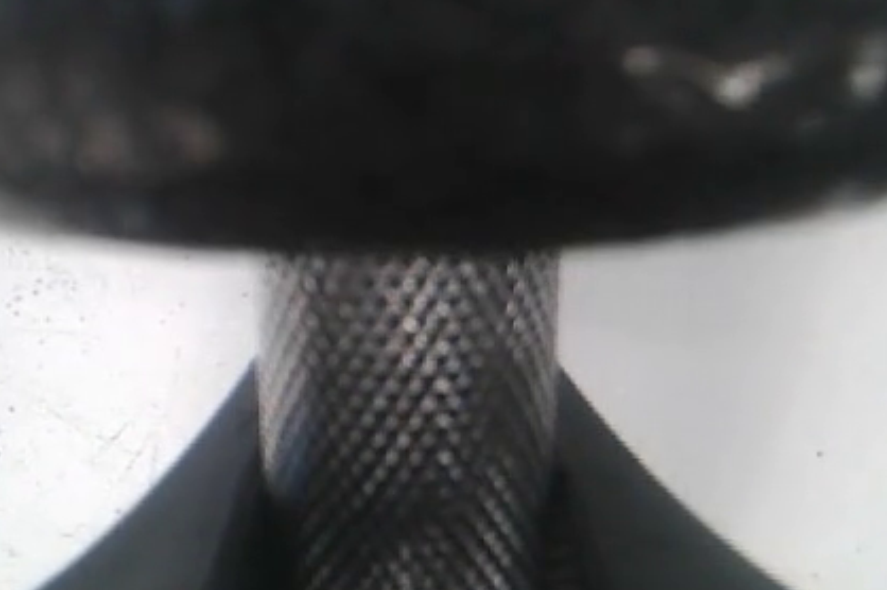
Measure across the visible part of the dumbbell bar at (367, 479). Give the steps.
Real size ≈ 2.3 cm
Edges: (266, 479), (546, 479)
Size in pixels = 546 - 266 = 280 px
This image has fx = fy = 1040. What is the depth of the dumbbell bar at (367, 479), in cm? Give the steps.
Depth = focal length × real size / size in pixels = 1040 × 2.3 / 280 = 8.5 cm
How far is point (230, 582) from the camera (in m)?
0.073
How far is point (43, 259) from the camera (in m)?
0.165
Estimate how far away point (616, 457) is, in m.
0.091
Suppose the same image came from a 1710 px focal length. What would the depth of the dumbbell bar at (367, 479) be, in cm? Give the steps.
Depth = focal length × real size / size in pixels = 1710 × 2.3 / 280 = 14.0 cm
